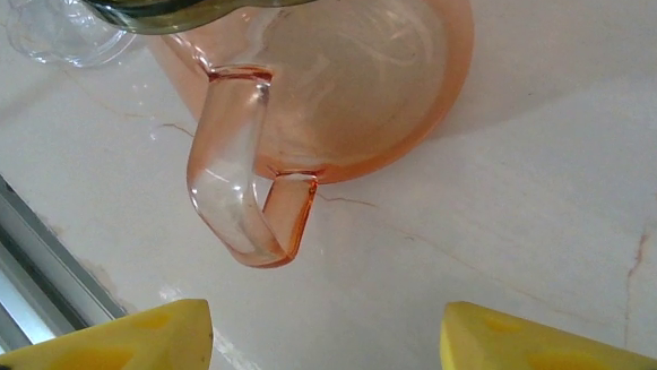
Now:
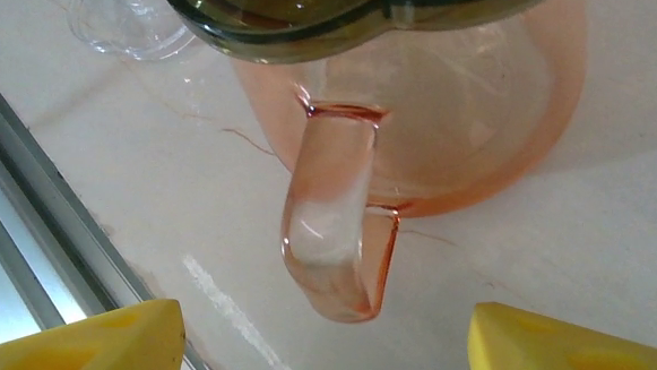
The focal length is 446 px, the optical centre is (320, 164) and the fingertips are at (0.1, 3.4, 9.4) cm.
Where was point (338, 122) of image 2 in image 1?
[234, 82]
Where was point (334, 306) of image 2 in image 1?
[244, 245]
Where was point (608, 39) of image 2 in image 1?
[496, 13]
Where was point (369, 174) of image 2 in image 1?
[261, 125]
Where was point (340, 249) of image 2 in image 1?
[238, 189]
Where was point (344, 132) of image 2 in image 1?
[238, 90]
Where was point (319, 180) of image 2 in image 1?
[217, 133]
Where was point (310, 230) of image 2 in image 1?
[213, 175]
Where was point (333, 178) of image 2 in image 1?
[228, 129]
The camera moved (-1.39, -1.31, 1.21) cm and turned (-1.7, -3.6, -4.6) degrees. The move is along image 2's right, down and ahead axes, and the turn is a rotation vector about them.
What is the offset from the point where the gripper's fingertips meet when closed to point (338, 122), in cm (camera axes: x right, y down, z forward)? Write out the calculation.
Same point in image 1: (234, 82)
Lens distortion: small
With the camera's turn undone = (234, 82) rotated by (1.7, 3.6, 4.6) degrees = (270, 64)
Shift in x = 270 − 338 = -68 px
Pixels from centre = 270 − 320 = -50 px
Depth = (focal length × move right − pixels from centre × move ahead) / shift = (446 × (-1.39) − (-50) × 1.21) / (-68) = (-619.94 − (-60.5)) / (-68) = -559.44 / (-68) = 8.2 cm
Right of the camera = (x − centre x) × depth / focal length = (338 − 320) × 8.2 / 446 = 0.3 cm
Down from the camera = (y − centre y) × depth / focal length = (122 − 164) × 8.2 / 446 = -0.8 cm
From the fingertips = (right, down, depth) − fingertips = (0.3, -0.8, 8.2) − (0.1, 3.4, 9.4) = (0.2, -4.2, -1.2) cm
Is that point where the fingertips would close? no
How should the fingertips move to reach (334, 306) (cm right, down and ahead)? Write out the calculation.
Same point in image 1: (244, 245)
Lens distortion: small
With the camera's turn undone = (244, 245) rotated by (1.7, 3.6, 4.6) degrees = (267, 226)
Shift in y = 226 − 306 = -80 px
Pixels from centre = 226 − 164 = 62 px
Depth = (focal length × move down − pixels from centre × move ahead) / shift = (446 × (-1.31) − 62 × 1.21) / (-80) = (-584.26 − 75.02) / (-80) = -659.28 / (-80) = 8.2 cm
Right of the camera = (x − centre x) × depth / focal length = (334 − 320) × 8.2 / 446 = 0.3 cm
Down from the camera = (y − centre y) × depth / focal length = (306 − 164) × 8.2 / 446 = 2.6 cm
From the fingertips = (right, down, depth) − fingertips = (0.3, 2.6, 8.2) − (0.1, 3.4, 9.4) = (0.2, -0.8, -1.2) cm
Is that point where the fingertips would close? maybe
